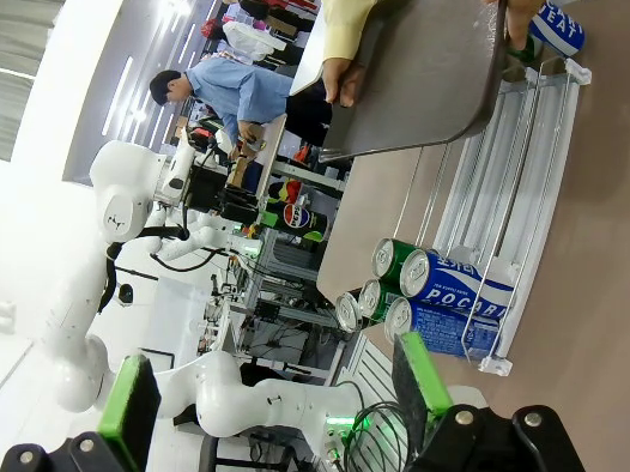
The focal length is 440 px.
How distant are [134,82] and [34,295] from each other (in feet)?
8.42

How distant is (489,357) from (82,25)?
4.53m

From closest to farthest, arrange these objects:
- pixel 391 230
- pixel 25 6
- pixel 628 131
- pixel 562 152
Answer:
pixel 628 131, pixel 562 152, pixel 391 230, pixel 25 6

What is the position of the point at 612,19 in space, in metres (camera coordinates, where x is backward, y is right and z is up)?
(-0.487, 0.450, 0.321)

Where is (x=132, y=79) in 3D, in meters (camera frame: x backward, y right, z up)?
(-4.344, -2.013, 1.740)

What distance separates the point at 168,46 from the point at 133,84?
745 mm

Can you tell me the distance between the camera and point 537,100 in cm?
63.2

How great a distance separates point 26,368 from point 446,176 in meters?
4.14

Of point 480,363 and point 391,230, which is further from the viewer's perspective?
point 391,230

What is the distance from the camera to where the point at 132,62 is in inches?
166.03

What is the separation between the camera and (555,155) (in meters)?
0.56

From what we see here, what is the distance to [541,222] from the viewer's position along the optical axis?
0.56 m

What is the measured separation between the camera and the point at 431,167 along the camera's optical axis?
92.8 centimetres

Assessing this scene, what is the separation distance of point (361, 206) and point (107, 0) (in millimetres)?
3894

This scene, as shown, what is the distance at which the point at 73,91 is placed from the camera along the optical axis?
11.939 ft

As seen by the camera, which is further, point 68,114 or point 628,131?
point 68,114

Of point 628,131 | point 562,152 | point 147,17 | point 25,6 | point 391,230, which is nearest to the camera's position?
point 628,131

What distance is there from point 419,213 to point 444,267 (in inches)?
15.95

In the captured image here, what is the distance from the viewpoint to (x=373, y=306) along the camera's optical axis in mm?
588

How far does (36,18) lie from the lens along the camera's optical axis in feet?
11.17

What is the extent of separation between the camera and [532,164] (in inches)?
24.14

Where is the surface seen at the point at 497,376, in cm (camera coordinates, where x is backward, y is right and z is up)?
(-57.9, 26.8, -20.5)

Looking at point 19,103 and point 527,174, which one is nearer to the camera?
point 527,174
